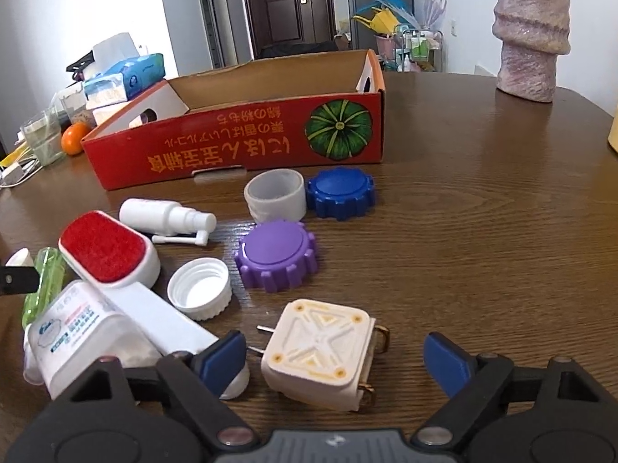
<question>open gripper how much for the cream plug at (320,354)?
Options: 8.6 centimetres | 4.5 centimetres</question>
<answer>4.5 centimetres</answer>
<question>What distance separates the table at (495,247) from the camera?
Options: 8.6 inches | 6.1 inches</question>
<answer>8.6 inches</answer>
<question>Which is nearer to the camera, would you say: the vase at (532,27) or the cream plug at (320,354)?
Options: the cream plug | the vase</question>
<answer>the cream plug</answer>
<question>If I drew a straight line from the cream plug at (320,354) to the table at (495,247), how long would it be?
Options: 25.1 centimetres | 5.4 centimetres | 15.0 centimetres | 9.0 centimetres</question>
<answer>15.0 centimetres</answer>
